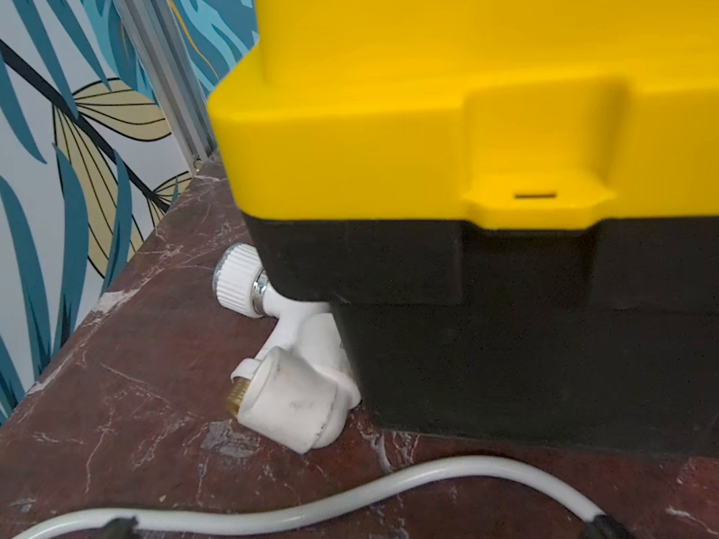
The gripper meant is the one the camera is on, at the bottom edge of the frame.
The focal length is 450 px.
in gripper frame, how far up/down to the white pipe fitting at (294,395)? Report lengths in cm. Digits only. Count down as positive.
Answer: 3.6
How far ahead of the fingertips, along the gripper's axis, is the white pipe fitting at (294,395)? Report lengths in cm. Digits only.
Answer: 8.3
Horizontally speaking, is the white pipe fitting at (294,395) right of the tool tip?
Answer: No.
